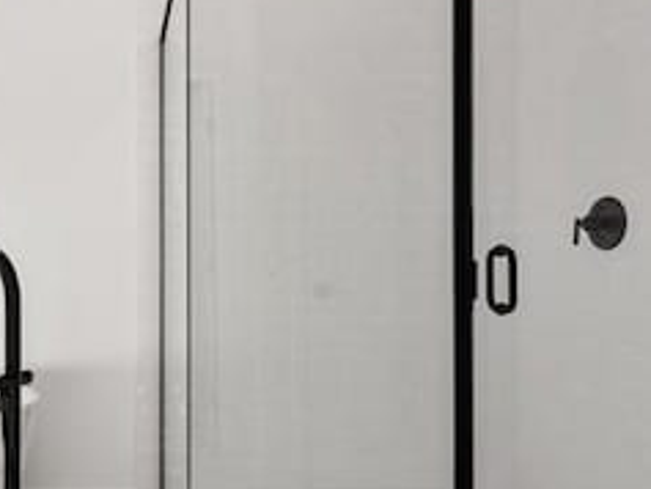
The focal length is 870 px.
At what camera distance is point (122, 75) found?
10.0ft

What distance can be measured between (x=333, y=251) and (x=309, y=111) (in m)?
0.36

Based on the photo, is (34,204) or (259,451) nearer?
(259,451)

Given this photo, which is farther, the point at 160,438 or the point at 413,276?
the point at 160,438

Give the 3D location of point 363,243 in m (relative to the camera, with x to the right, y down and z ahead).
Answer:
(0.08, 0.00, 2.25)

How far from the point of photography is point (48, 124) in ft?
9.86

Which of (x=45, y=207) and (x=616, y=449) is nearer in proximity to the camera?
(x=616, y=449)

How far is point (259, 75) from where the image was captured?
88.0 inches

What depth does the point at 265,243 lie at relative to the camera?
2.20m

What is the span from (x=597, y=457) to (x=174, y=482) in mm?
1189

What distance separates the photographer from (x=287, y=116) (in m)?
2.25

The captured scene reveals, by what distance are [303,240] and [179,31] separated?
2.38 ft

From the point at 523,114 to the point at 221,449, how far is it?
1111 millimetres

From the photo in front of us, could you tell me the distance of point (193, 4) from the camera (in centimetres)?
210

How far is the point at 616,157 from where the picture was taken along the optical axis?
245 centimetres

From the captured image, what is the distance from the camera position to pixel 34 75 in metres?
3.00

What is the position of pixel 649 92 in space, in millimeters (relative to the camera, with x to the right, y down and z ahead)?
(764, -374, 2405)

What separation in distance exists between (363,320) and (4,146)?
151 centimetres

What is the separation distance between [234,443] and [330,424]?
0.28 meters

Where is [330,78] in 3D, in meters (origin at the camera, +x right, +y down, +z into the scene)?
(0.00, -0.43, 2.30)

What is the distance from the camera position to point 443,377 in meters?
2.16
